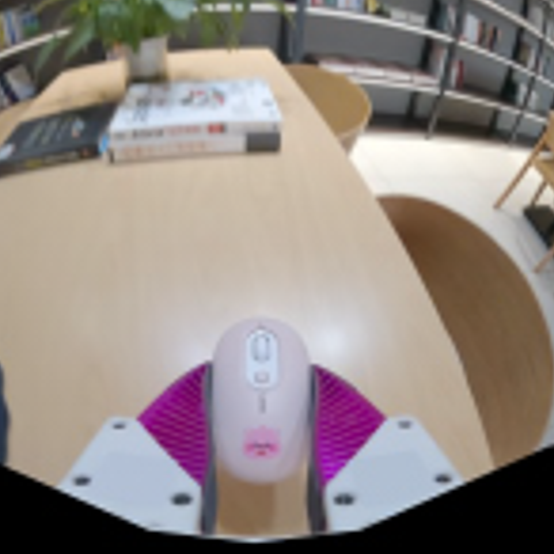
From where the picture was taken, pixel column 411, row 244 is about 53.2 cm away.
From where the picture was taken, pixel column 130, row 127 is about 42.1 cm away.
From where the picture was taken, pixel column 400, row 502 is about 6.5 cm away.
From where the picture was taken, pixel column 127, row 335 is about 28.5 cm away.
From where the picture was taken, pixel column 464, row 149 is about 220.2 cm away.
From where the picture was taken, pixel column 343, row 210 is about 41.9 cm away.
